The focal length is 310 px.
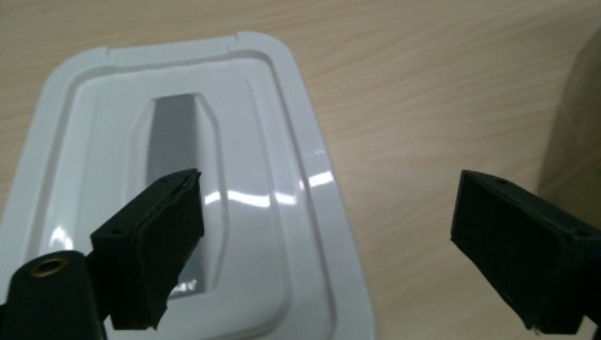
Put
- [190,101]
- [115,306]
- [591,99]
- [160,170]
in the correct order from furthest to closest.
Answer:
[591,99] > [190,101] > [160,170] > [115,306]

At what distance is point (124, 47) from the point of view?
0.24m

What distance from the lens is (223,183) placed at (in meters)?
0.18

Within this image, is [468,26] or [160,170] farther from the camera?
[468,26]

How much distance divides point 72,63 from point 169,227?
0.20m

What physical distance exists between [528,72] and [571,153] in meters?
0.08

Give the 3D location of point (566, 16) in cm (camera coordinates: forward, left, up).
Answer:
(28.5, -25.0, 14.3)

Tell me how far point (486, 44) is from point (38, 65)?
0.35 meters

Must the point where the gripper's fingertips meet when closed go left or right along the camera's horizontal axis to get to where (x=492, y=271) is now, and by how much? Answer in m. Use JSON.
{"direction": "right", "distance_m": 0.039}

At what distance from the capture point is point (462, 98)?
0.22 metres

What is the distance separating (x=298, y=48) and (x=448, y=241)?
0.18m

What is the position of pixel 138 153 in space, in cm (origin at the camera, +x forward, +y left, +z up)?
(18.1, 9.5, 0.9)

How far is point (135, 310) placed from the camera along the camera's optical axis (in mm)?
66

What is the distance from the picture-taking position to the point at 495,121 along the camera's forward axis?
0.21 metres

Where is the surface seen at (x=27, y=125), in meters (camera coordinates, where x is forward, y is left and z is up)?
(0.195, 0.174, 0.028)

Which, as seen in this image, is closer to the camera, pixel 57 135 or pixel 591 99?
pixel 57 135

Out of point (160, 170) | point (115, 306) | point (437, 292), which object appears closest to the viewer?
point (115, 306)

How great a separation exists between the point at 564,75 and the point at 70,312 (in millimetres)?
330

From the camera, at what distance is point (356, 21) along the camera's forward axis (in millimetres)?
267

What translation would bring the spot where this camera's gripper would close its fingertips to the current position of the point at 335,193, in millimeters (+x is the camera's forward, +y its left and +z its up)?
(58, -9, -7)

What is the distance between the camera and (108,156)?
178mm

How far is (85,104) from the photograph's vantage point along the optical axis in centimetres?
19.8

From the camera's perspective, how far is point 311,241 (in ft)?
0.54

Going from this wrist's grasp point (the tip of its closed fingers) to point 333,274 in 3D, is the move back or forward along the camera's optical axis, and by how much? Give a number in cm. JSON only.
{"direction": "forward", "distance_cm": 3.9}

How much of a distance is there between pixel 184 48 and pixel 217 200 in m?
0.12

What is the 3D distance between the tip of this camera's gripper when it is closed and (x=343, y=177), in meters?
0.07

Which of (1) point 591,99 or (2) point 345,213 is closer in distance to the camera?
(2) point 345,213
